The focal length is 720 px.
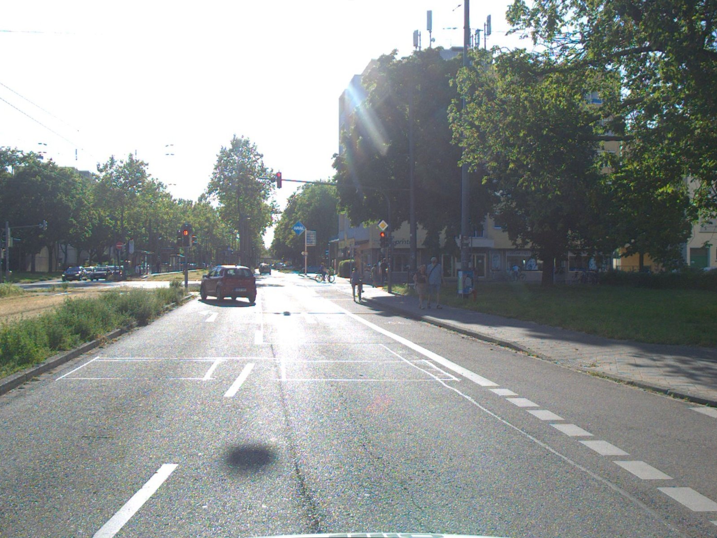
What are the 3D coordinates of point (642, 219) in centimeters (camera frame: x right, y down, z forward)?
(848, -139, 2171)

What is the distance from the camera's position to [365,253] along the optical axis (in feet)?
243

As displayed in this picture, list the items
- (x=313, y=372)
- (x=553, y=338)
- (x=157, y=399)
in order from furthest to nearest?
(x=553, y=338) → (x=313, y=372) → (x=157, y=399)

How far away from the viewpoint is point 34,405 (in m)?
7.52

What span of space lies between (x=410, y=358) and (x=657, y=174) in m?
9.28

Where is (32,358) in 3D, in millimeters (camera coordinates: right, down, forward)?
(-4657, 1218, 10295)

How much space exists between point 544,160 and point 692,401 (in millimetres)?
11918

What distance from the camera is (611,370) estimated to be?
420 inches

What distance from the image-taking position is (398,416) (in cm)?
728

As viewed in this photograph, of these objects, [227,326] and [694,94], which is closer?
[694,94]

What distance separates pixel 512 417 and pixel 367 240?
6335cm

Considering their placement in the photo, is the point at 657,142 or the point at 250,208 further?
the point at 250,208

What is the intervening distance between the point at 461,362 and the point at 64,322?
24.6 ft

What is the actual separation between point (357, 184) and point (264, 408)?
32.7 metres

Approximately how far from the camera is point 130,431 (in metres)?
6.42

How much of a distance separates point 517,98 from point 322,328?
7.25m

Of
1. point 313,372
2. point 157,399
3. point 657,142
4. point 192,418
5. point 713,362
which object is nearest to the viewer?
point 192,418

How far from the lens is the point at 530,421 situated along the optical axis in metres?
7.15

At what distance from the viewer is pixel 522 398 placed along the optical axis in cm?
833

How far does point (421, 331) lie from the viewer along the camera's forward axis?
17.8 meters

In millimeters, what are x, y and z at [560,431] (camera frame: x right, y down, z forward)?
(1826, 1398, 6572)

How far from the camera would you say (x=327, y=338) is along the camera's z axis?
15.4 meters

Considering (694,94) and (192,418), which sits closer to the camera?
(192,418)
